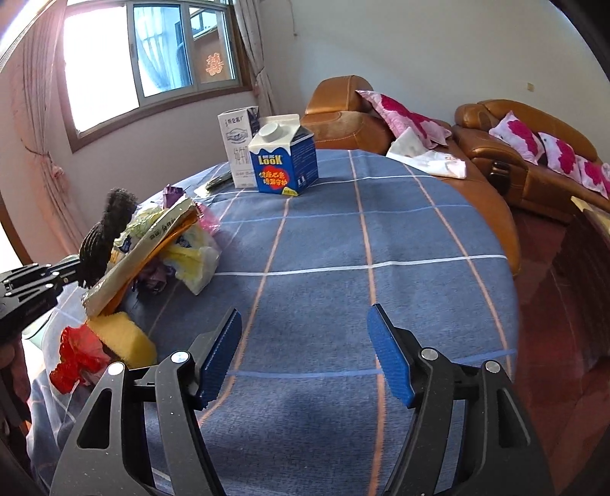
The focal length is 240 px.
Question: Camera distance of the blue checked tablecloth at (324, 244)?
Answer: Depth: 22.6 centimetres.

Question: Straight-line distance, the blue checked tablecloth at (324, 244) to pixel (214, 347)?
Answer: Roughly 16.3 centimetres in a straight line.

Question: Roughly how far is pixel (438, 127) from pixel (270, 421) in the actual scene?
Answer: Straight line: 191.5 centimetres.

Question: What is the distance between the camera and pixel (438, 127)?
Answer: Looks like 136.2 centimetres.

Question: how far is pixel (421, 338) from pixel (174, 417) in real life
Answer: Close to 13.8 centimetres.

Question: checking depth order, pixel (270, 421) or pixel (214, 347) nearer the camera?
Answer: Pixel (214, 347) is nearer.

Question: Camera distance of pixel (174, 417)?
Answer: I'd say 4.4 centimetres.

